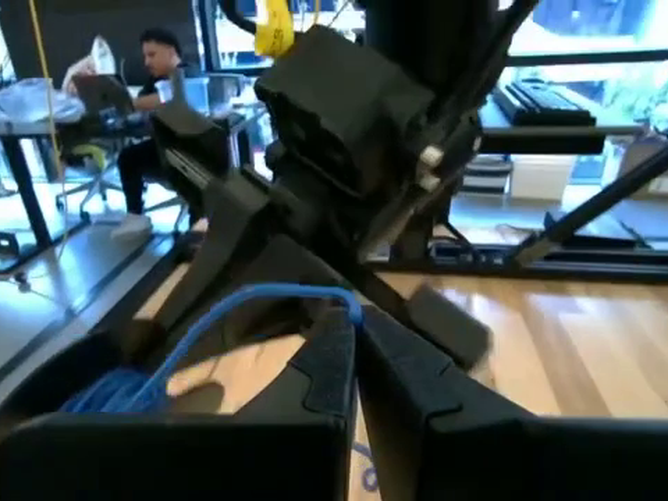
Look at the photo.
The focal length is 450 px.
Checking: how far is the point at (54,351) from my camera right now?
Approximately 1.86 meters.
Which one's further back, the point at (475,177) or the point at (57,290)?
The point at (475,177) is farther.
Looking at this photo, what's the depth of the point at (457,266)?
It's roughly 0.67 meters from the lens.
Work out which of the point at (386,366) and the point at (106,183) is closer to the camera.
Should be the point at (386,366).
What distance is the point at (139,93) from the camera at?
It's 2.32 meters away.
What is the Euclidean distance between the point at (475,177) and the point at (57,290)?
That's roughly 2.74 meters.
